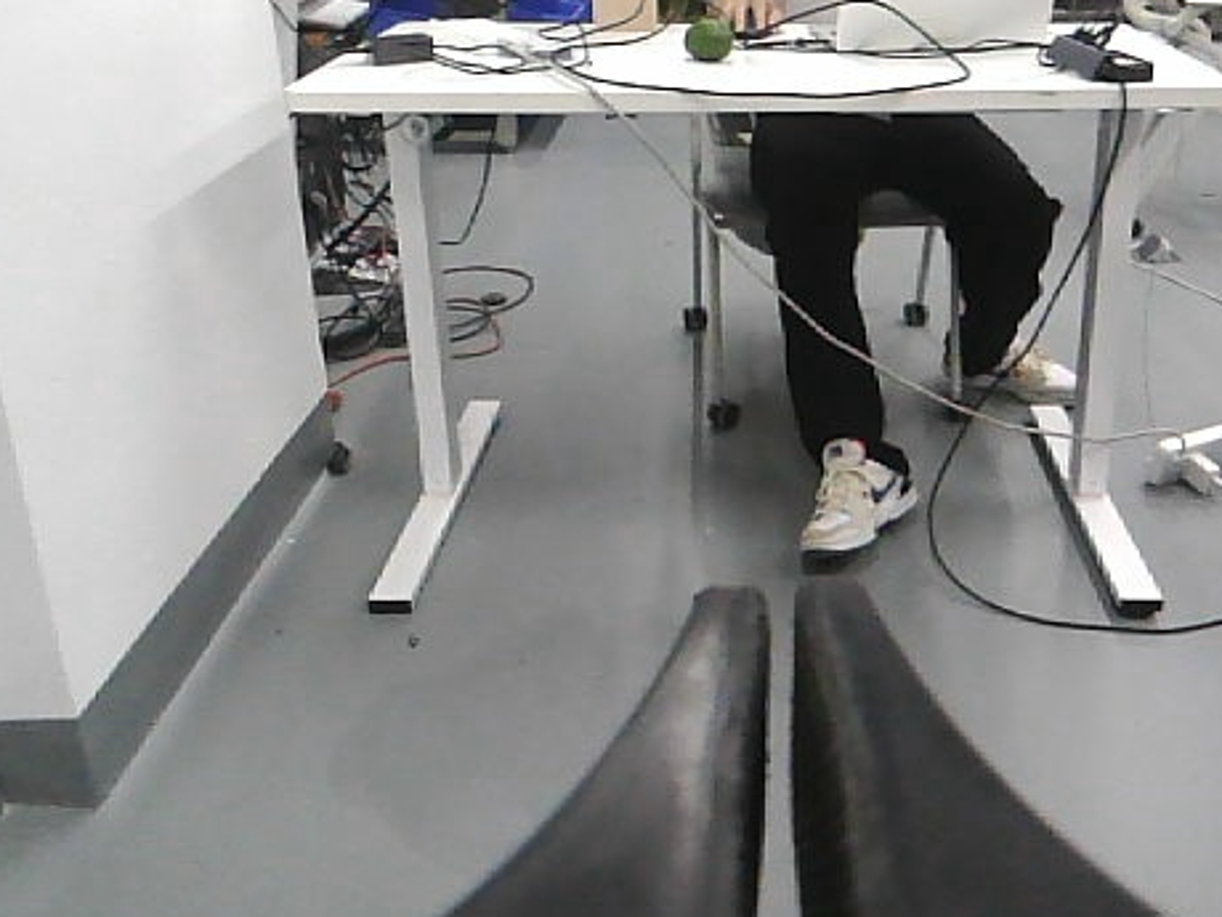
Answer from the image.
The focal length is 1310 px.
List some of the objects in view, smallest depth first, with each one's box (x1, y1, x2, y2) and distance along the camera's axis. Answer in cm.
1. black power adapter: [1039, 35, 1153, 82]; 169.0 cm
2. black power adapter: [372, 35, 433, 66]; 179.8 cm
3. green ball: [685, 16, 733, 61]; 181.2 cm

